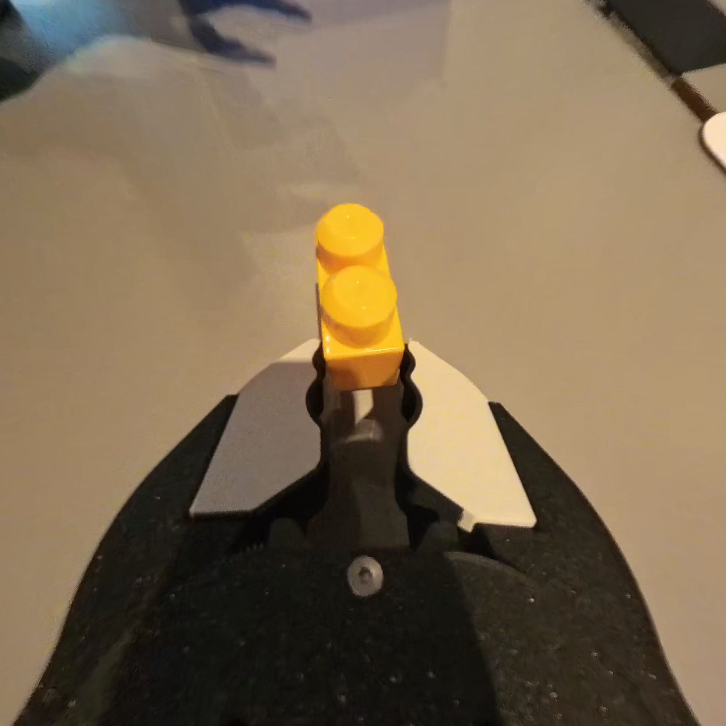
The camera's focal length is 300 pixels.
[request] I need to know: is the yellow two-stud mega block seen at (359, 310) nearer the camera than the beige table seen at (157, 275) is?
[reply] yes
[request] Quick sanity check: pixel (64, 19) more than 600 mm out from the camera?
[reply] no
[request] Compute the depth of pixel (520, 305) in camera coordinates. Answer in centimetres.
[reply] about 19.4 cm
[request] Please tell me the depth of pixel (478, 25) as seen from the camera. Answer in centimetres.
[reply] about 28.0 cm
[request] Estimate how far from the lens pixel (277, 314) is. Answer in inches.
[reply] about 7.5 in
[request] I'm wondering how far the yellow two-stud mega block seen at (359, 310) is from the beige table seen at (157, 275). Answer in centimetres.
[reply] about 16.7 cm
